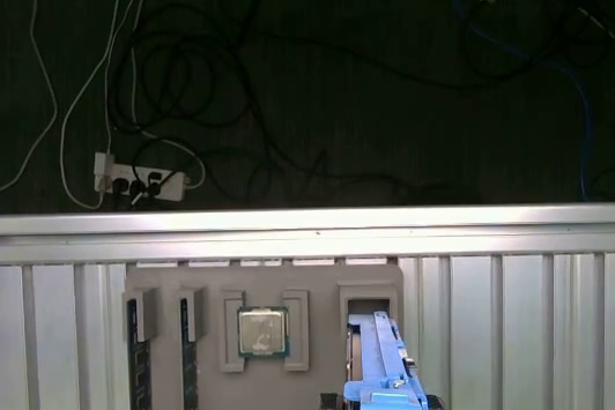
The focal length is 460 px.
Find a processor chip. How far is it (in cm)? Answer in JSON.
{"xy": [264, 326], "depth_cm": 33.1}
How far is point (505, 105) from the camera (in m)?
1.17
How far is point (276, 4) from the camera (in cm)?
115.1
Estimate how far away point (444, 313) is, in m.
0.35
